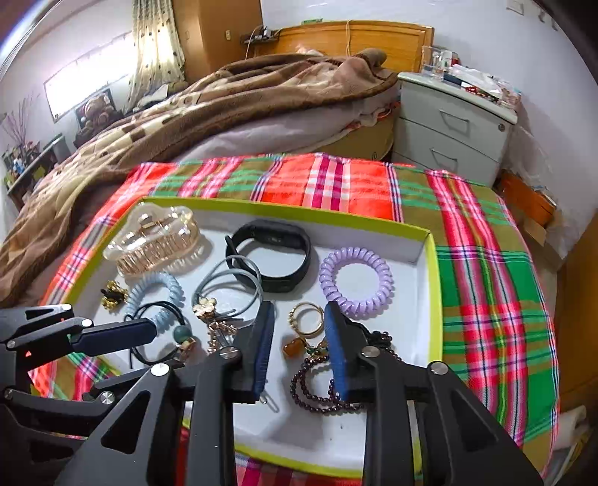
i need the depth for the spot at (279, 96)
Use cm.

48.7 centimetres.

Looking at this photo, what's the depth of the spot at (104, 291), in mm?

150 millimetres.

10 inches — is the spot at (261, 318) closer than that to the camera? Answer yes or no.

Yes.

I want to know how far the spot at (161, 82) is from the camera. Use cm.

157.3 centimetres.

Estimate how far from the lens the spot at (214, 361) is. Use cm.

7.2 centimetres.

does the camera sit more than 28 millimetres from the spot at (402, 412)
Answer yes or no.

Yes.

